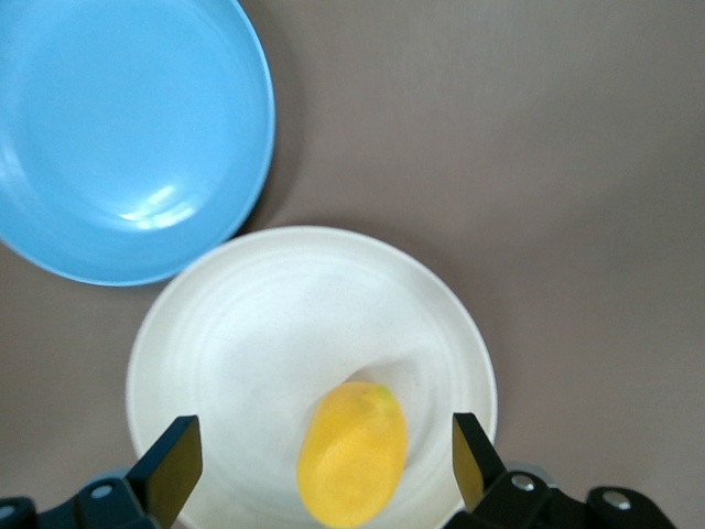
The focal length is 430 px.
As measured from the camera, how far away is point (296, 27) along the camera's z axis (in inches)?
9.79

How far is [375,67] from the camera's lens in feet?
0.82

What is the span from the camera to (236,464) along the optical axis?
263mm

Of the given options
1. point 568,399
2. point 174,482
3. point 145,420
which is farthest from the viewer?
point 568,399

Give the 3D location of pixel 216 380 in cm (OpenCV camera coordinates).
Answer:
(-8.5, 7.0, 25.9)

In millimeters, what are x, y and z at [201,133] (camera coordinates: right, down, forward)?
(-90, -77, 248)

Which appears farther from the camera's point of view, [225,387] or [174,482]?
[225,387]

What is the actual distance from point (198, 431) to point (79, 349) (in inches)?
7.18

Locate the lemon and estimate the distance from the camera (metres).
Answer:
[353,452], 0.212 metres

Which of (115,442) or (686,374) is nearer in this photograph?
(686,374)

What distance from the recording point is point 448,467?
254 millimetres

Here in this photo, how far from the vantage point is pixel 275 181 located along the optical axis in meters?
0.26

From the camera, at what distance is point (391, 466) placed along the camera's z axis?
21.7cm

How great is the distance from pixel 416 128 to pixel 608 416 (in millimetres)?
218

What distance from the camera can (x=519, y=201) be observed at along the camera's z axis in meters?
0.26

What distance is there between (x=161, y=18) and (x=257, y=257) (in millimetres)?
146

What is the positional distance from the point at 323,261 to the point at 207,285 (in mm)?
66

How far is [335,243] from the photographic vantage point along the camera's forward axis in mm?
237

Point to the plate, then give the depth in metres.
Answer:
[243, 332], 0.254 metres
